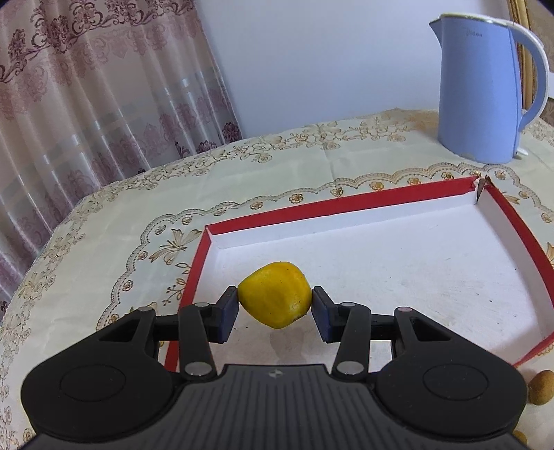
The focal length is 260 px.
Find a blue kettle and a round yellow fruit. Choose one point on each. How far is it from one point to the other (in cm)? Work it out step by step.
Blue kettle: pixel (481, 119), depth ≈ 26.3 cm
Round yellow fruit: pixel (276, 294), depth ≈ 13.7 cm
Offset across the image ≈ 36.1 cm
Depth offset = 26.3 - 13.7 = 12.6 cm
Straight-line distance = sqrt(offset across the image^2 + depth offset^2) = sqrt(36.1^2 + 12.6^2) = 38.2 cm
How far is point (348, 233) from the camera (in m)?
0.256
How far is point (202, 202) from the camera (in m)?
0.385
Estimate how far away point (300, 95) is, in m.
1.047
